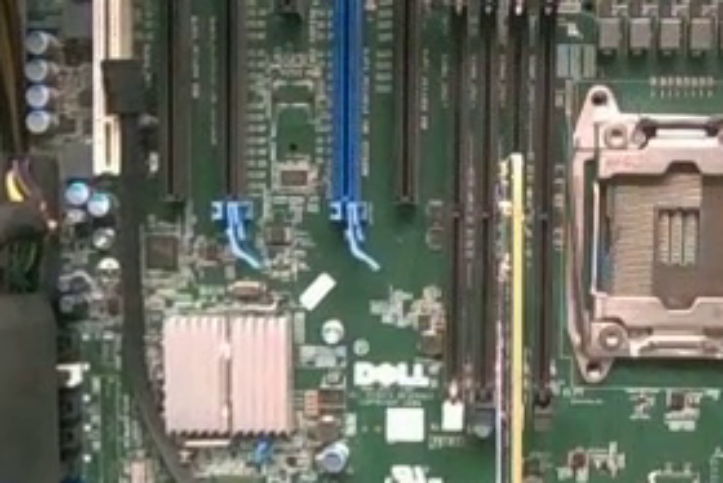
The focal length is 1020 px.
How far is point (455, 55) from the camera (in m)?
0.35
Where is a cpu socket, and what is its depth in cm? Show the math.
Pixel: (675, 259)
Endpoints: (675, 356), (679, 113)
Span in pixels = sqrt((679 - 675)^2 + (356 - 113)^2) = 243 px
Physical span: about 8.4 cm
Depth = focal length * physical span / span in pixels = 1020 * 8.4 / 243 = 35.3 cm
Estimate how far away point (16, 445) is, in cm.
31.3
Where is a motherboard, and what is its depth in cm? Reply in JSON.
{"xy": [375, 251], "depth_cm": 36.2}
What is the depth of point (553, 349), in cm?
36.1
